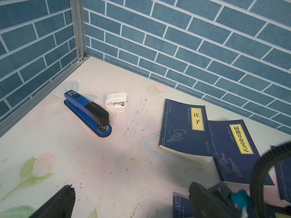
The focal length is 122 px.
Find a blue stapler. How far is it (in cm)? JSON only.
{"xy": [87, 113], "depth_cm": 29.5}
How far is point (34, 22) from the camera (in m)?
0.319
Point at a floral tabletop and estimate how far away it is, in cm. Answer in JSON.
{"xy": [93, 169], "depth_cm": 25.9}
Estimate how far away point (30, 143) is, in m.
0.265
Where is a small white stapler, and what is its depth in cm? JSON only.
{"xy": [115, 100], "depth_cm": 34.7}
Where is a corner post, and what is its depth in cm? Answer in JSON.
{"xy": [78, 28], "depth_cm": 45.7}
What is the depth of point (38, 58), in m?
0.365
